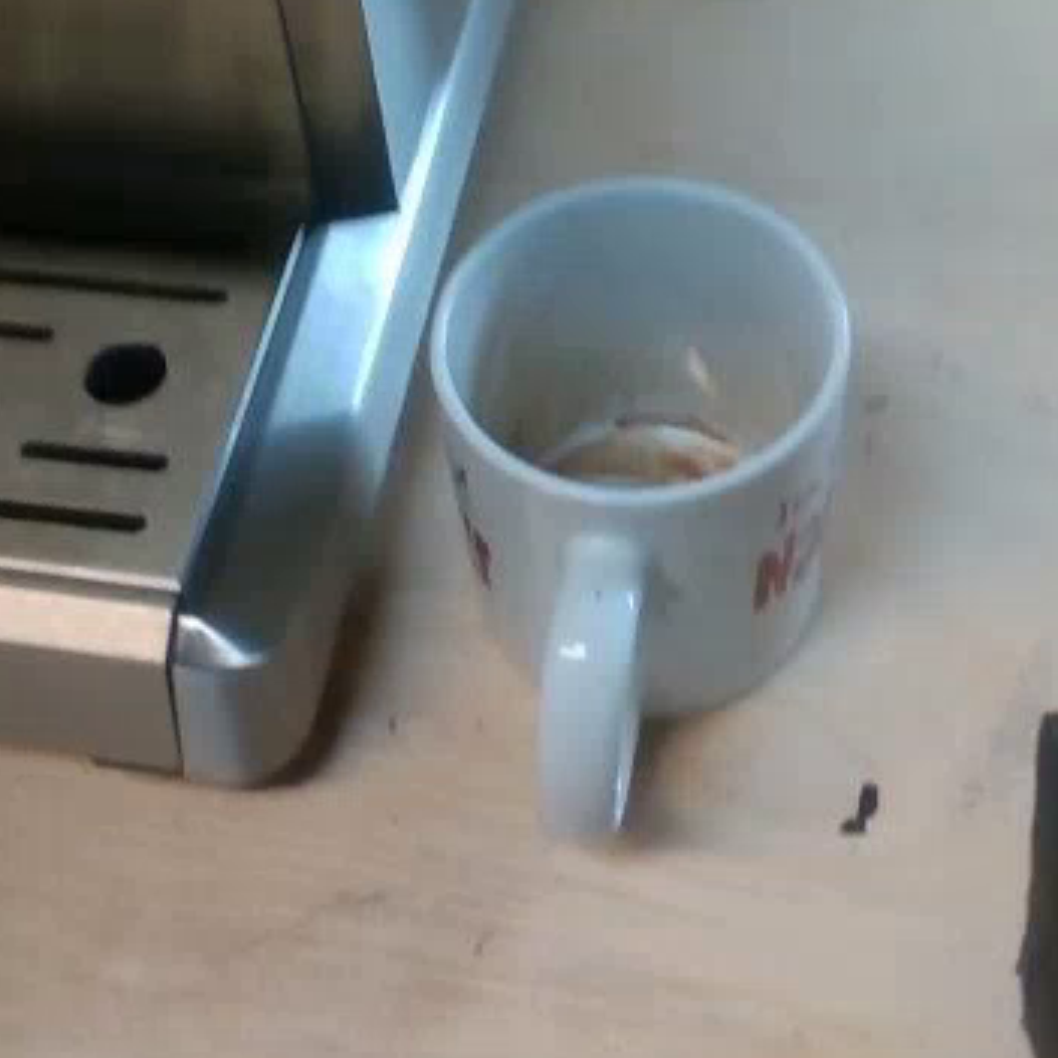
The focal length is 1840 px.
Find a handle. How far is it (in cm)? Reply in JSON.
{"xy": [589, 679], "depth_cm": 33.7}
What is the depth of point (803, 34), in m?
0.54
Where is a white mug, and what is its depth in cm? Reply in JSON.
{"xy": [643, 321], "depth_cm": 40.6}
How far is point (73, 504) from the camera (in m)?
0.40
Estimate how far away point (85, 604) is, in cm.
38.2
